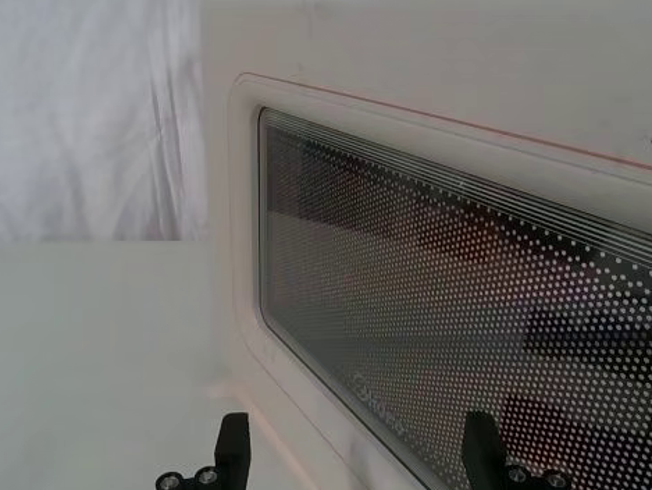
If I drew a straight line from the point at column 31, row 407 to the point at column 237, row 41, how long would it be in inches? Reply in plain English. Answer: The distance is about 10.8 inches.
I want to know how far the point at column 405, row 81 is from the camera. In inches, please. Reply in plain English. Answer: It's about 7.4 inches away.
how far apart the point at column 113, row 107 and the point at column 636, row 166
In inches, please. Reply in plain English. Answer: 24.0 inches
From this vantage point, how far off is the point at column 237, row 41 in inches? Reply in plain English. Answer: That's 10.7 inches.
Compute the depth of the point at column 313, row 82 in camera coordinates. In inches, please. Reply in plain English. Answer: Somewhere near 9.0 inches.
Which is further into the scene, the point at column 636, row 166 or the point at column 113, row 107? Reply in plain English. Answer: That would be the point at column 113, row 107.
